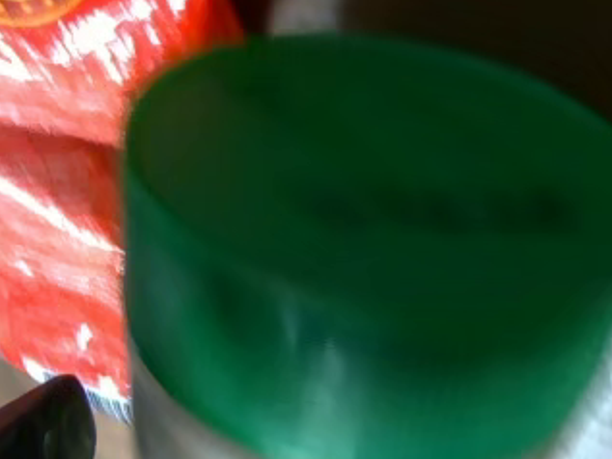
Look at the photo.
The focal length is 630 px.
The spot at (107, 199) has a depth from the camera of 12.0 cm.
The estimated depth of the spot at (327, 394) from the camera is 6.6 cm.
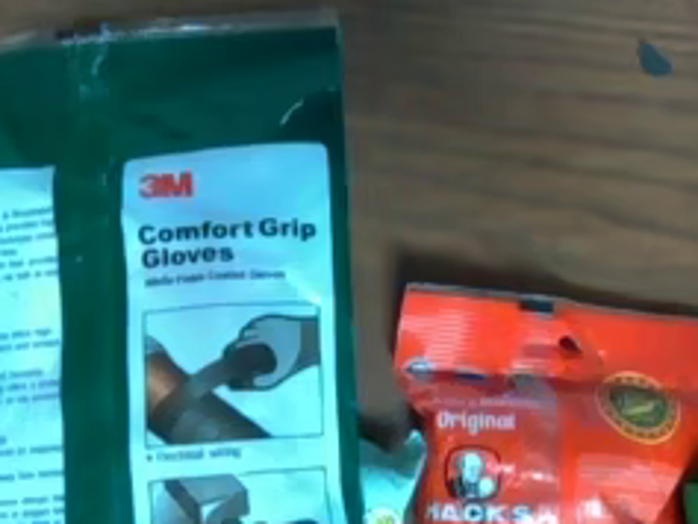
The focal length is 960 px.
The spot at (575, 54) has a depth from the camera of 34.6 cm.
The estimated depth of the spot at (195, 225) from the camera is 28.4 cm.
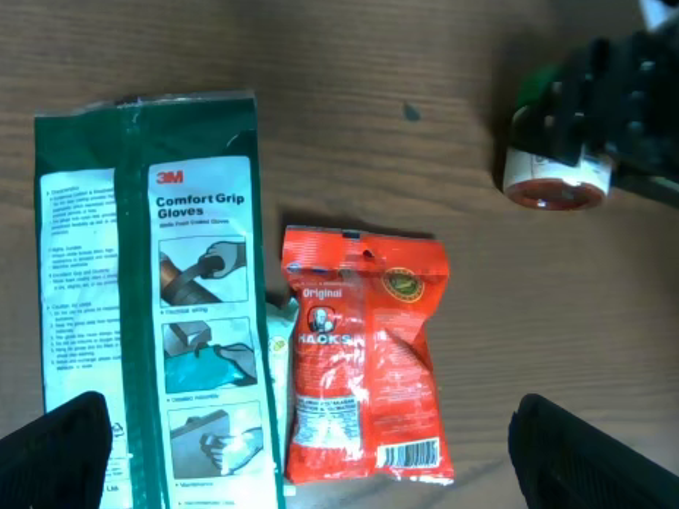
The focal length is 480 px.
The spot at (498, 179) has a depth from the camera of 37.0 cm.
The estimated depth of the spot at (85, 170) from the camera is 27.5 cm.
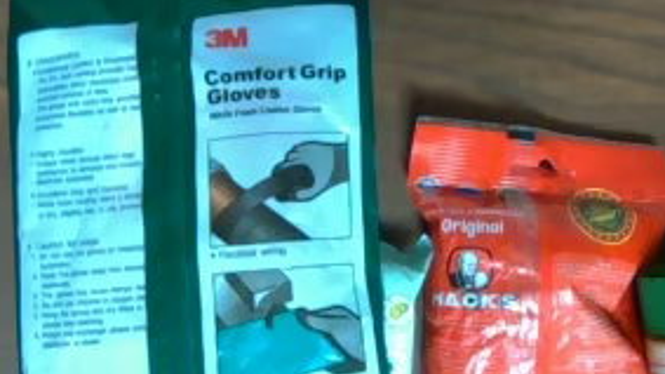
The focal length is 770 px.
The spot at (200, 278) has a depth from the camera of 27.8 cm.
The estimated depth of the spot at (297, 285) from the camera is 27.3 cm.
